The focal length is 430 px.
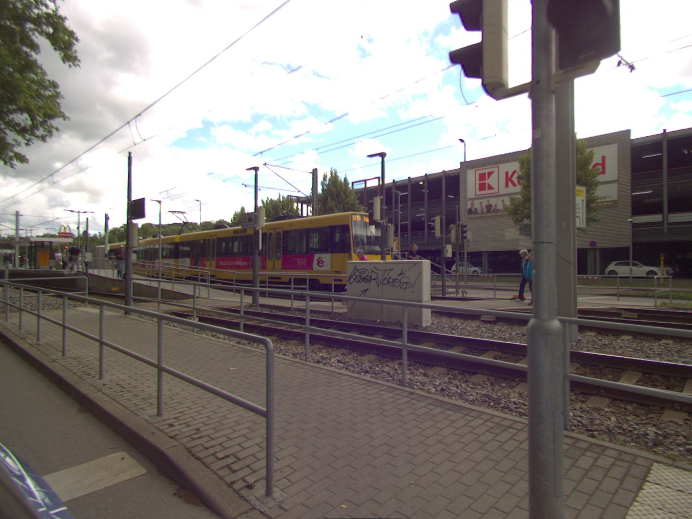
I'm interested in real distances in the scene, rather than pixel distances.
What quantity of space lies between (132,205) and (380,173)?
6.37 m

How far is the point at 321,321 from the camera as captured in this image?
10.5 meters

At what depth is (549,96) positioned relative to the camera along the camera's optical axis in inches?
77.2

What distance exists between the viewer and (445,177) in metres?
46.1

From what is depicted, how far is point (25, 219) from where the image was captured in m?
52.8

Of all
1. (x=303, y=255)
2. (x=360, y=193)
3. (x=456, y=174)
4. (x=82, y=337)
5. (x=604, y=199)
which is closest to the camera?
(x=82, y=337)

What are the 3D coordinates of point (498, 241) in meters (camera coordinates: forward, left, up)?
(40.96, -14.65, 1.71)

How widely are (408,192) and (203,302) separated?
138 feet

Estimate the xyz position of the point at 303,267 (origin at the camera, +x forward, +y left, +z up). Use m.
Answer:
(20.16, 1.94, -0.36)

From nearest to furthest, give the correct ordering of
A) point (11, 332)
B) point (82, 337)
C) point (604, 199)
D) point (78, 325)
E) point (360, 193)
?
point (82, 337), point (11, 332), point (78, 325), point (604, 199), point (360, 193)

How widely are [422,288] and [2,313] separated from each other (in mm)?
11202

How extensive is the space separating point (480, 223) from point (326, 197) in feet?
51.9

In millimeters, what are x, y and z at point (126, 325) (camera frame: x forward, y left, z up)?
(9494, 4699, -1374)

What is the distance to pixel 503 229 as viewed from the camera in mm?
40580

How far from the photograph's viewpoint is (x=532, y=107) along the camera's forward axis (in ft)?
6.69

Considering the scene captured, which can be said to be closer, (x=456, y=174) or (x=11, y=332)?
(x=11, y=332)

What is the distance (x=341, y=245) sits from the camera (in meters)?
18.3

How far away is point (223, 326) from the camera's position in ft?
31.8

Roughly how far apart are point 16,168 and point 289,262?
423 inches

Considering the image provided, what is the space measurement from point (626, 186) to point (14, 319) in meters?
38.2

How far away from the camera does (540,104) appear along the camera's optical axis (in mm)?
2045

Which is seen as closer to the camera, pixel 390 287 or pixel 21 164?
pixel 390 287

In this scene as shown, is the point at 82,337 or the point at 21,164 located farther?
the point at 21,164
